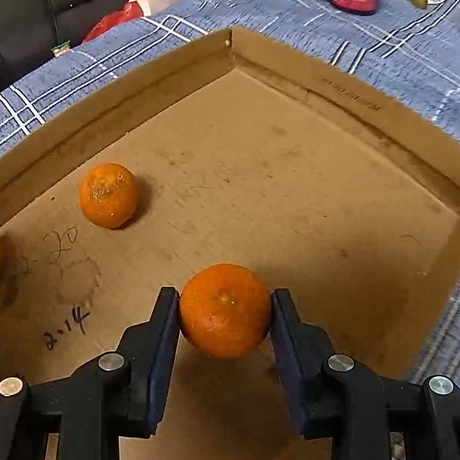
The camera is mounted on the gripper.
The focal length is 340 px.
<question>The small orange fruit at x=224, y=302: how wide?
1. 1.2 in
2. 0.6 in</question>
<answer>1</answer>
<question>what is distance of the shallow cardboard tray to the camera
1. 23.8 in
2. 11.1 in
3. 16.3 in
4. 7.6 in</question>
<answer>4</answer>
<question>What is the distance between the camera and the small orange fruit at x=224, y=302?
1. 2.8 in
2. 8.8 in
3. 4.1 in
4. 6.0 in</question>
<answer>3</answer>
